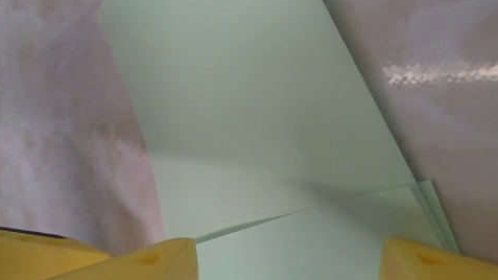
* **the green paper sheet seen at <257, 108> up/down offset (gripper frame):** 2.2 centimeters up
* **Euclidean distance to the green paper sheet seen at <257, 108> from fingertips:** 4.0 centimeters
